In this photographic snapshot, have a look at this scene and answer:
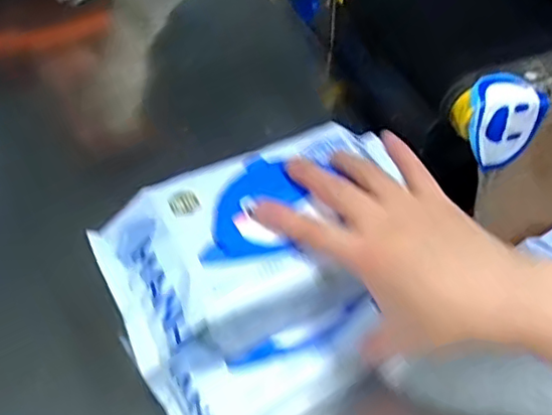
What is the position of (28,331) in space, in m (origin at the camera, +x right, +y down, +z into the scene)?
(-0.356, 0.179, 0.911)

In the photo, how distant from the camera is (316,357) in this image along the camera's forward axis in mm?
424

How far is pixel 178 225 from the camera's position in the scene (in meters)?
0.393

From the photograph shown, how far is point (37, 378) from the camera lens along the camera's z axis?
89.7cm

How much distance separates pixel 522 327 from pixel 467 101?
0.254 m

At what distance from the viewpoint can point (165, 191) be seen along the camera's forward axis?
417mm

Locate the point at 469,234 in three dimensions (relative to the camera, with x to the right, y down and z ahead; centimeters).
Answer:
(10.7, 1.5, 34.3)

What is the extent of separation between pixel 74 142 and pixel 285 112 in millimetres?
445

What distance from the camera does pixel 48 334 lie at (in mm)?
927

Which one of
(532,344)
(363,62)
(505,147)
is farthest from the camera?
(363,62)

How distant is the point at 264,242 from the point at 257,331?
64mm

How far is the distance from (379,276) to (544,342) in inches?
3.67

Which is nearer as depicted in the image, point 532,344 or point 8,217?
point 532,344

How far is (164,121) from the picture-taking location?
96.0cm

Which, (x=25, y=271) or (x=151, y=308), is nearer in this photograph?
(x=151, y=308)

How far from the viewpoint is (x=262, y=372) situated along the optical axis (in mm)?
420

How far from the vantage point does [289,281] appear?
1.219ft

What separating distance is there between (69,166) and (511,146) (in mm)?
689

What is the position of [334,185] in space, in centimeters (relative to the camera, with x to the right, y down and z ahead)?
(3.6, -1.3, 38.2)

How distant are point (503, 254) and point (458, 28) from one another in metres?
0.409

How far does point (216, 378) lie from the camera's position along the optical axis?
41.4 cm

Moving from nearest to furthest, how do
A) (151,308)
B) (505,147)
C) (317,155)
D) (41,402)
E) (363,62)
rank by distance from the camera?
(151,308) → (317,155) → (505,147) → (363,62) → (41,402)

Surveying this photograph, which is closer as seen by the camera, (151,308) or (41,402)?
(151,308)
